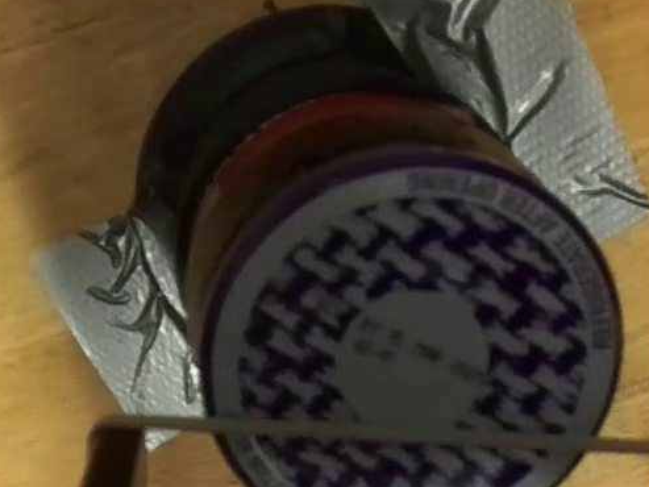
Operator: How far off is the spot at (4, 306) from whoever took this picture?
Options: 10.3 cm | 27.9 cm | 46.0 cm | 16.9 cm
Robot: 27.9 cm
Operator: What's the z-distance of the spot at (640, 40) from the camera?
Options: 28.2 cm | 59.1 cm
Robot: 28.2 cm
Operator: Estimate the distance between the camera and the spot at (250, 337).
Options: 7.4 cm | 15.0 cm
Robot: 15.0 cm
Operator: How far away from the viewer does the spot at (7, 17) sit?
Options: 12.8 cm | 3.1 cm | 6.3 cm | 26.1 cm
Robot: 26.1 cm
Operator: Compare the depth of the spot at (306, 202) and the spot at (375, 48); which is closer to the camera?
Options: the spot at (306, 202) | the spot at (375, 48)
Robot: the spot at (306, 202)
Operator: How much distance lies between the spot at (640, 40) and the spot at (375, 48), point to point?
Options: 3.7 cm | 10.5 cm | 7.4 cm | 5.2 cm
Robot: 7.4 cm
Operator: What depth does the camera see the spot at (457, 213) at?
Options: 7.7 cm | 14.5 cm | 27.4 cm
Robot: 14.5 cm
